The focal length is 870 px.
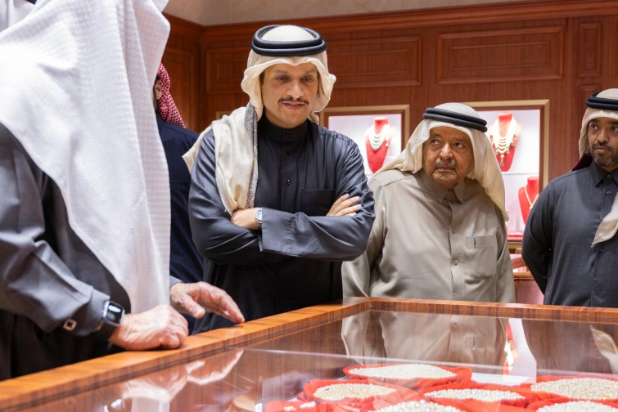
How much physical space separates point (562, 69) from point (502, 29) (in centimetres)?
53

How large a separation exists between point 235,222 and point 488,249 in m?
1.13

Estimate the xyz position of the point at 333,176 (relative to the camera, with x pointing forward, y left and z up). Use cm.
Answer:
(275, -8, 9)

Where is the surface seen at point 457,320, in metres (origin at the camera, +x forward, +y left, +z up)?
(2.25, -0.38, -0.30)

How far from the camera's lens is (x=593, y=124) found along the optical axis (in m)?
3.72

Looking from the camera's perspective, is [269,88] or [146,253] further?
[269,88]

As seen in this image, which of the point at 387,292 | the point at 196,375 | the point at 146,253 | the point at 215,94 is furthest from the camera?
the point at 215,94

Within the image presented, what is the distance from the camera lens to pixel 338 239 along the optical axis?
2.47 m

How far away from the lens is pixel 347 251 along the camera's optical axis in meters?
2.49

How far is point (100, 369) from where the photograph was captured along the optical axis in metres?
1.36

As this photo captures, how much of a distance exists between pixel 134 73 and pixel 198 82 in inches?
222

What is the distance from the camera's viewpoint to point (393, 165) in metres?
3.49

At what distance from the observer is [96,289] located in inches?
64.2

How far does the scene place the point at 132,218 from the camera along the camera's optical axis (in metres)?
1.70

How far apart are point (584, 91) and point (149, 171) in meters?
5.06

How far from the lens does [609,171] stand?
11.9 feet

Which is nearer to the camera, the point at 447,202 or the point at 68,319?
the point at 68,319

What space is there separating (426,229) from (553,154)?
3421 millimetres

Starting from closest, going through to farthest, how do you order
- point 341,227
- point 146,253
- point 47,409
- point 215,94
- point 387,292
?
point 47,409 → point 146,253 → point 341,227 → point 387,292 → point 215,94

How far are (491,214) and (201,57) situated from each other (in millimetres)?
4564

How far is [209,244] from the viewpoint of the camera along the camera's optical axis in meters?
2.52

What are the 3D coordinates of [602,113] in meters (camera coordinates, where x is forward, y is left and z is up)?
(3.66, -1.22, 0.39)
